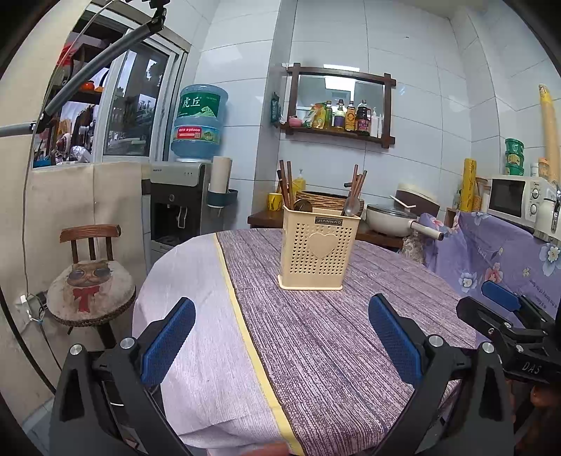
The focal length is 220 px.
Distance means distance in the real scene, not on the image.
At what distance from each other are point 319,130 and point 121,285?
1315mm

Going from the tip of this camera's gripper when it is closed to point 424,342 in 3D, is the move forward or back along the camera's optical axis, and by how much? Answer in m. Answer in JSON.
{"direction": "back", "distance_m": 0.067}

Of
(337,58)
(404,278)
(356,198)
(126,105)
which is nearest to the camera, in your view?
(356,198)

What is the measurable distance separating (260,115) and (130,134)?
693mm

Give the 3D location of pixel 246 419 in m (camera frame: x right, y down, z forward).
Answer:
(-0.033, 0.172, 0.145)

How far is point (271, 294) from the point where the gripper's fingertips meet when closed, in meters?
0.27

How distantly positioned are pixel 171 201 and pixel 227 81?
0.77m

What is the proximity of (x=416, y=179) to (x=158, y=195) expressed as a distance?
5.194ft

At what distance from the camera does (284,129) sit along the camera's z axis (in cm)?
135.2

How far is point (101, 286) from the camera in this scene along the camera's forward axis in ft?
1.43

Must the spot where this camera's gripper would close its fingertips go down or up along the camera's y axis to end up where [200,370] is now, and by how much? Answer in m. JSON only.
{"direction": "down", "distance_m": 0.117}

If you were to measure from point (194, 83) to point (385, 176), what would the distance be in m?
1.40

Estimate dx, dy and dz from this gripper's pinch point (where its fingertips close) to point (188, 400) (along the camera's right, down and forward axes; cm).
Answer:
(-9.3, 13.1, 2.4)

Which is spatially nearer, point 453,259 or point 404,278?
point 404,278

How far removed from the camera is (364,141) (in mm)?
1273

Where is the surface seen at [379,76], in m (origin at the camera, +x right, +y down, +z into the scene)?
(0.681, -1.103, 1.078)

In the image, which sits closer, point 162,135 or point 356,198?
point 356,198

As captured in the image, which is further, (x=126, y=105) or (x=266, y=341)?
(x=126, y=105)

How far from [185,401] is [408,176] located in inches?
61.94

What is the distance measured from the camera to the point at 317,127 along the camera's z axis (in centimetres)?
124.0

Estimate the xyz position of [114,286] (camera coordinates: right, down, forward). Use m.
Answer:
(-0.472, 0.143, 0.462)

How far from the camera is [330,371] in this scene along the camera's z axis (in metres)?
0.22

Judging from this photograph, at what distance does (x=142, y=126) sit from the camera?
86.0 cm

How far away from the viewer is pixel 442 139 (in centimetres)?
111.0

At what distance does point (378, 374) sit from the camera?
209mm

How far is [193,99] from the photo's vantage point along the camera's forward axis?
2.655 ft

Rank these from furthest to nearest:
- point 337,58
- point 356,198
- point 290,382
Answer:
point 337,58 → point 356,198 → point 290,382
